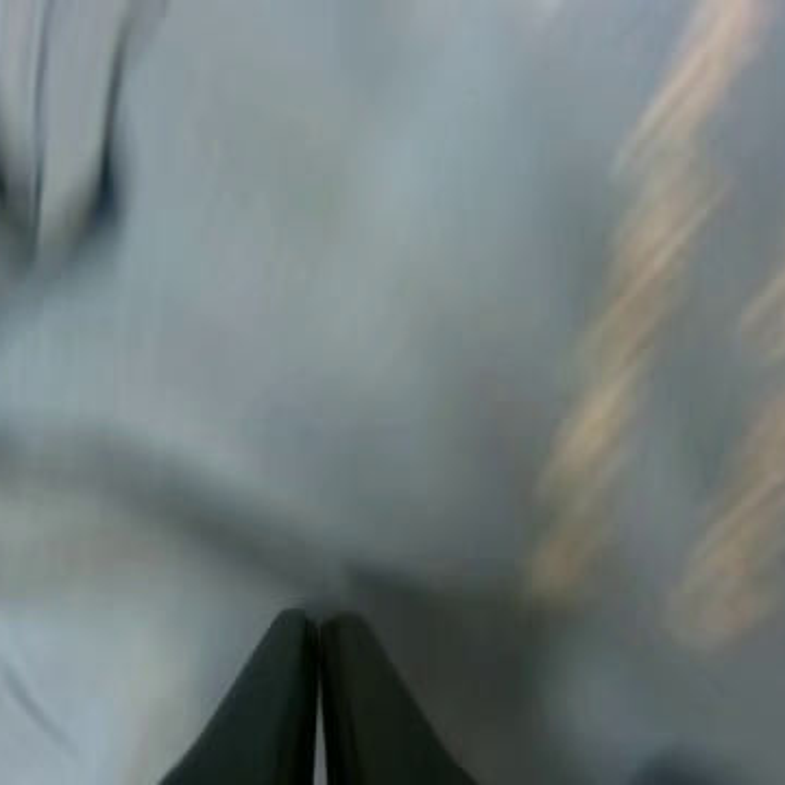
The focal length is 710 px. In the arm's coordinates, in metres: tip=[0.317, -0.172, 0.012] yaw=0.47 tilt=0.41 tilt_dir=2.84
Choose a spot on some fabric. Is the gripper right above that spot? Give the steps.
Fabric: pixel (445, 315)
Spot straight below the gripper: (358, 580)
Gap right in the image ≈ 0.012 m
Gap up in the image ≈ 0.044 m
Image right, in the arm's axes = (cos(yaw), sin(yaw)) = (cos(0.47), sin(0.47)) = (0.892, 0.453)
Image up, in the arm's axes = (-sin(yaw), cos(yaw)) = (-0.453, 0.892)
Move = gap right · image right + gap up · image up = 0.012 · (0.892, 0.453) + 0.044 · (-0.453, 0.892) = (-0.009, 0.045) m
New position = tip + move = (0.317, -0.172) + (-0.009, 0.045) = (0.308, -0.127) m
Distance to move = √((-0.009)² + 0.045²) = 0.046 m
Lined up (within 0.02 m)? 0.046 ≥ 0.02, so no
